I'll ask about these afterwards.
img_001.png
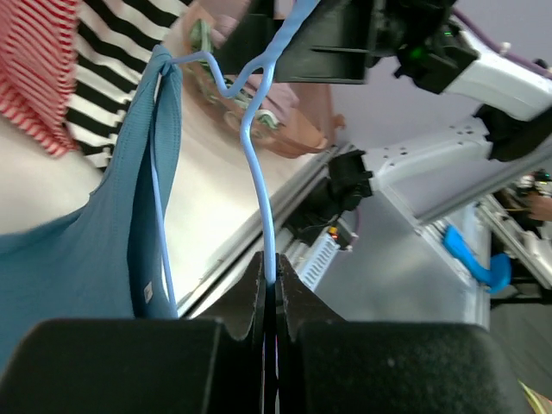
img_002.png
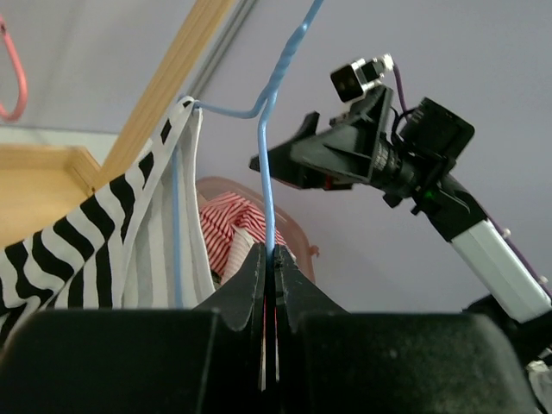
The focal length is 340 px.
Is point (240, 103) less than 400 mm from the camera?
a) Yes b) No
b) No
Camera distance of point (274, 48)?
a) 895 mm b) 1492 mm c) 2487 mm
a) 895 mm
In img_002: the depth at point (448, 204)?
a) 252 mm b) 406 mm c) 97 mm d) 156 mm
b) 406 mm
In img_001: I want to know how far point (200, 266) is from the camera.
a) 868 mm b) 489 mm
b) 489 mm
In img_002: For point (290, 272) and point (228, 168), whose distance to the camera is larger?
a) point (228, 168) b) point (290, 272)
a) point (228, 168)
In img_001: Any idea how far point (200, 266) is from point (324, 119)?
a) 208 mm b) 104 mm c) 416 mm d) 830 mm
c) 416 mm
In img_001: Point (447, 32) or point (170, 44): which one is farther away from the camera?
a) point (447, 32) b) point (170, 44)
b) point (170, 44)
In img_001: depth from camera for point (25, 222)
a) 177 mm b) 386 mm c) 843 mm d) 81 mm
b) 386 mm
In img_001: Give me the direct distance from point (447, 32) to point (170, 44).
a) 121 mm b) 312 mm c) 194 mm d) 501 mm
d) 501 mm
